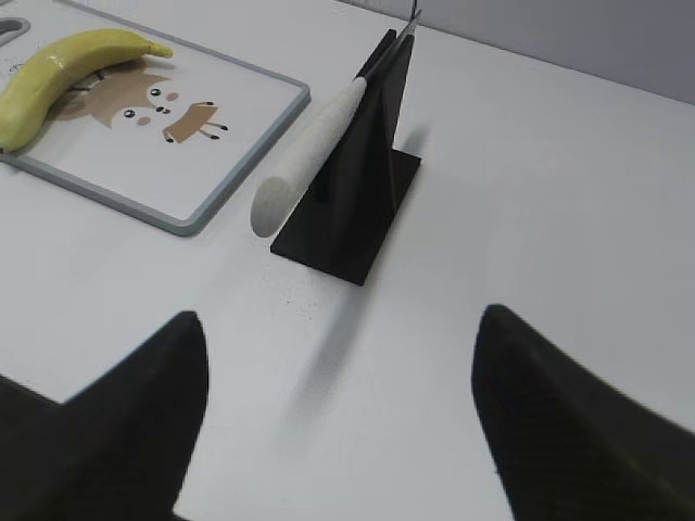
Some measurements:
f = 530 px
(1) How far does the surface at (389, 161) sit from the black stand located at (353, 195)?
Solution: 1.6 inches
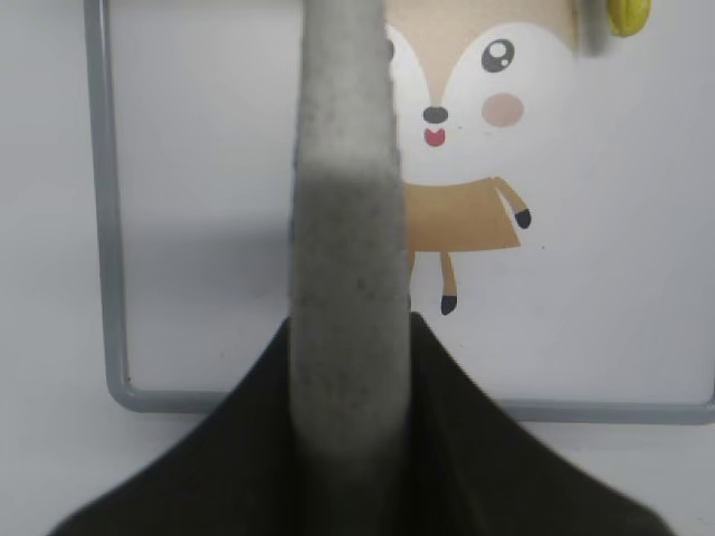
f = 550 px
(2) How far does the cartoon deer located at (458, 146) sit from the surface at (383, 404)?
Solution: 4.7 inches
